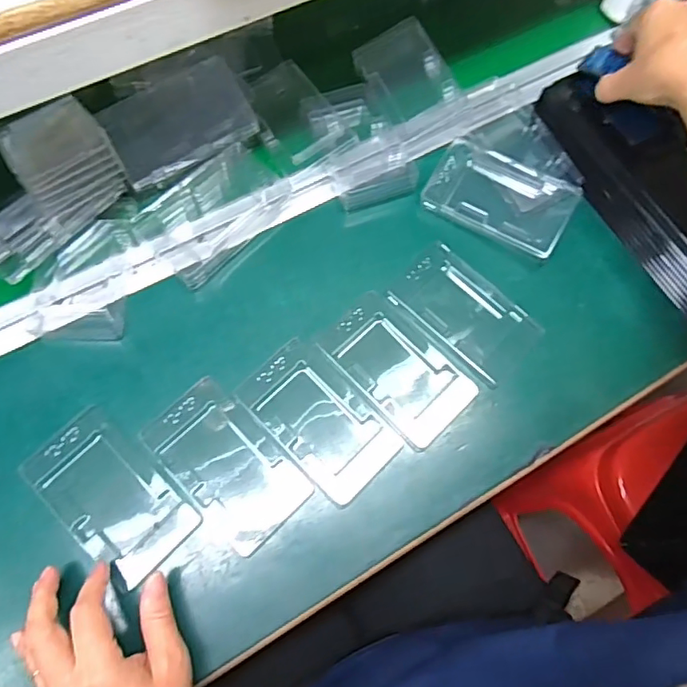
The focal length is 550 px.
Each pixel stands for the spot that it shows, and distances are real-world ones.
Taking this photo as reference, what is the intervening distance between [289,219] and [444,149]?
6.46 inches

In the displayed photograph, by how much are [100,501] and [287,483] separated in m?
0.14

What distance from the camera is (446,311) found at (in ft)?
1.59

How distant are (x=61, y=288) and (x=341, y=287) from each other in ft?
0.80

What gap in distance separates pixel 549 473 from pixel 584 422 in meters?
0.44

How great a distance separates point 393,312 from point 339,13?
98.5 centimetres

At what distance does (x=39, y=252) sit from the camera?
0.46 m

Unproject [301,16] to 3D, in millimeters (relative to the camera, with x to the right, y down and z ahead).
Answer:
(-90, -701, 1178)

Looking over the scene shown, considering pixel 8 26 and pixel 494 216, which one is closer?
pixel 8 26

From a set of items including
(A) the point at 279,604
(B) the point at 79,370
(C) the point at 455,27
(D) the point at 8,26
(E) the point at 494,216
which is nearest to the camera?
(D) the point at 8,26

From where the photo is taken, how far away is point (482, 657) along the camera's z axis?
32.5cm

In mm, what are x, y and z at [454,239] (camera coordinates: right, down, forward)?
(103, -97, 509)

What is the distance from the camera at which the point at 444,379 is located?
1.526 ft

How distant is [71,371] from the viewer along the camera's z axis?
45.0 cm

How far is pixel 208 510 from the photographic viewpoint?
42.1 cm

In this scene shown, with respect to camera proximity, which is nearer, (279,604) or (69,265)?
(279,604)

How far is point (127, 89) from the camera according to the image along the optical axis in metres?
0.55

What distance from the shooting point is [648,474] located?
0.70 m

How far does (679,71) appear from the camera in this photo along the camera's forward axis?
0.41 metres

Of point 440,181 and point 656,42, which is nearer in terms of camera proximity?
point 656,42

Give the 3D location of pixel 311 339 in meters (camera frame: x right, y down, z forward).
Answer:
(-0.027, -0.003, 0.467)

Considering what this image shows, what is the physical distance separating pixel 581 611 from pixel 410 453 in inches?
32.95

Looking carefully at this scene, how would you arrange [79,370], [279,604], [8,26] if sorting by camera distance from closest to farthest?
[8,26] → [279,604] → [79,370]
